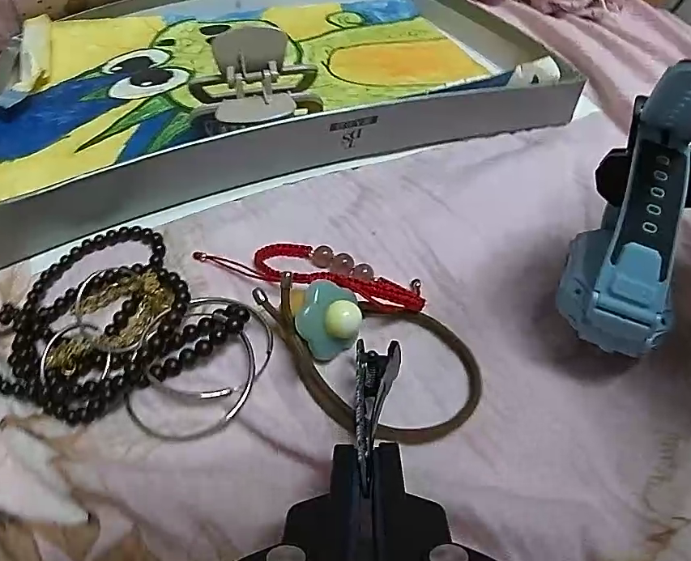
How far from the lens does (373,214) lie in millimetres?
207

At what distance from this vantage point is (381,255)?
19.0cm

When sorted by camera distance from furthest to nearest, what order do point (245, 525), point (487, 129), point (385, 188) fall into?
point (487, 129), point (385, 188), point (245, 525)

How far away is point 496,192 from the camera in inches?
8.72

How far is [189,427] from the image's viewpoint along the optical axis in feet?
0.445

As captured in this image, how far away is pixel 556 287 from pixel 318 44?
250 millimetres

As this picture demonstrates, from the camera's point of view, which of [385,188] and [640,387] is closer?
[640,387]

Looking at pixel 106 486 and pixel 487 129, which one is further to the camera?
pixel 487 129

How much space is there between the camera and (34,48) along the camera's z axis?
28.6 centimetres

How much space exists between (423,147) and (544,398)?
0.478ft

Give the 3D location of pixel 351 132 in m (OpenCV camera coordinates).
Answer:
(0.003, -0.067, 0.219)

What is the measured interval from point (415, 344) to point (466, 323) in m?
0.021

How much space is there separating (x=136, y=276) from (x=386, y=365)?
0.322ft

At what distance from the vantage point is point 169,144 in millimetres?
241

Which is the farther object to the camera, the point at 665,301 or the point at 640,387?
the point at 640,387

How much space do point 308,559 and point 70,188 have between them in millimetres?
165

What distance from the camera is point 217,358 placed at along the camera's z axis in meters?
0.152

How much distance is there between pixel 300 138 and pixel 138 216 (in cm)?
7.7

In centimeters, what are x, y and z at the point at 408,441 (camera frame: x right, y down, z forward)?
(1.8, 4.6, 13.8)

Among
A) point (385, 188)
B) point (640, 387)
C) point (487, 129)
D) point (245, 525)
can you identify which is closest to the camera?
point (245, 525)

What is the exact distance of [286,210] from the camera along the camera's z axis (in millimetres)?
208

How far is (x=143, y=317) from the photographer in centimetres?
16.3

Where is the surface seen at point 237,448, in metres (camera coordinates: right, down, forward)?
(-0.031, 0.047, 0.132)
